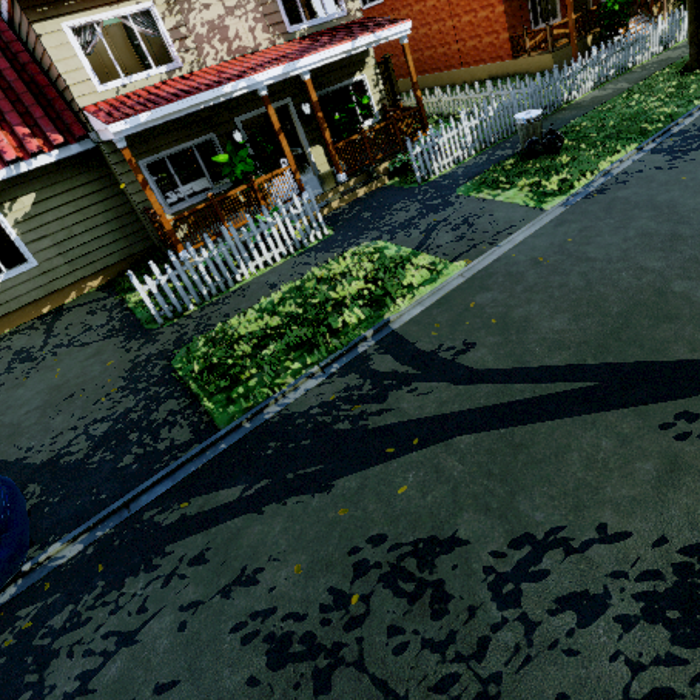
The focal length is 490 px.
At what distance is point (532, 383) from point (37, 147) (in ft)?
38.7

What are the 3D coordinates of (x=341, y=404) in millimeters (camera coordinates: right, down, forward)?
(-72, 656, 6352)

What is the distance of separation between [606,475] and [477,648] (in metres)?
1.77

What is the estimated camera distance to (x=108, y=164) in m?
12.4

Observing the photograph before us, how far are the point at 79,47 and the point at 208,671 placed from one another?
39.8ft

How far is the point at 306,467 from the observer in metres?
5.69

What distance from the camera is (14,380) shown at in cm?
1016

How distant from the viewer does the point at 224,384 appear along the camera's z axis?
7594 millimetres

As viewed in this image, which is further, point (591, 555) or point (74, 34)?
point (74, 34)

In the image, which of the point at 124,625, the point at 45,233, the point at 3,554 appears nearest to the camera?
the point at 124,625

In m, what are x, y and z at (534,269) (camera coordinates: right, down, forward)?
(2.88, -1.27, 7.31)

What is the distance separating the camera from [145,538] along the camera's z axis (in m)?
5.74

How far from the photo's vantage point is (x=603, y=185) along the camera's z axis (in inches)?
350

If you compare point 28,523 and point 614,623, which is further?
point 28,523

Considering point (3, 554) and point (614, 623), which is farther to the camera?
point (3, 554)

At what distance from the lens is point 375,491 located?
506 cm

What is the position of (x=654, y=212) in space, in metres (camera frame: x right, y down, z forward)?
(5.01, -2.27, 7.41)

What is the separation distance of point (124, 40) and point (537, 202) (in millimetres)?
13461

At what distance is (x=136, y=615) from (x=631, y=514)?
14.5 feet

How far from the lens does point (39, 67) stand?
12.3 m

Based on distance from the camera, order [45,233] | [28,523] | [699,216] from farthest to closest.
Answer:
[45,233]
[699,216]
[28,523]

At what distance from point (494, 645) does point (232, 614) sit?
2.25 metres

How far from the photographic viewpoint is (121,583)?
5.37m
